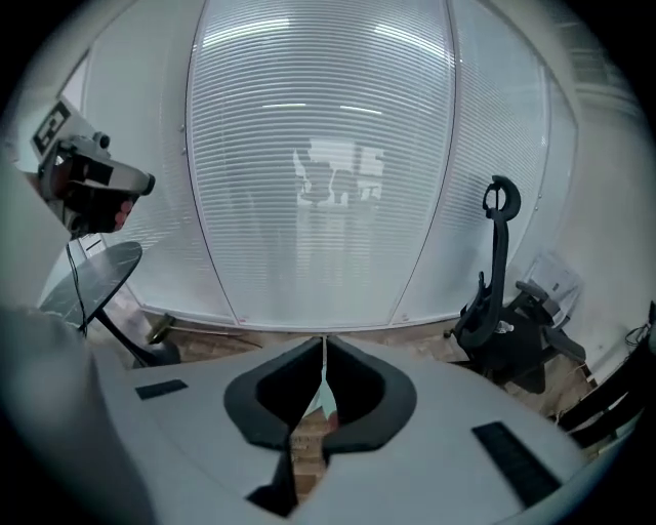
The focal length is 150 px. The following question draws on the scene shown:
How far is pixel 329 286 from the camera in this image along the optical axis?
82.1 centimetres

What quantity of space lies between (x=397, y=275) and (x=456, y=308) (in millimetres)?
805

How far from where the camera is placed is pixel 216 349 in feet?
2.68

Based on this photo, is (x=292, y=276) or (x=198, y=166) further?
(x=292, y=276)

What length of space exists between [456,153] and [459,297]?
1027 millimetres

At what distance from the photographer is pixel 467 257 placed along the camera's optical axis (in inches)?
30.71

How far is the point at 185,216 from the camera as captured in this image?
0.56 meters

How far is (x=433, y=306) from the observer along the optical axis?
3.254 feet

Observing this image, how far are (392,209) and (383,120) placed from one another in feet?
1.17

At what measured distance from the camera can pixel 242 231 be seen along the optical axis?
0.63 meters

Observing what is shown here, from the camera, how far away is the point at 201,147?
421 millimetres

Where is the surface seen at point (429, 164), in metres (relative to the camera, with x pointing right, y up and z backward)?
(0.431, 0.405, -0.518)

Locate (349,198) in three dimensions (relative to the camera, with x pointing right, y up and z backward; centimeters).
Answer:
(8.7, 25.1, -59.3)

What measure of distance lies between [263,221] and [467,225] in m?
1.04

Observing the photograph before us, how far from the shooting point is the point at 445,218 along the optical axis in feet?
2.11

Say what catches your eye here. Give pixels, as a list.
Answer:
- dustpan (325, 402)

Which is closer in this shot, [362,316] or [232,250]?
[232,250]

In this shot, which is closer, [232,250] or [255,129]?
[255,129]
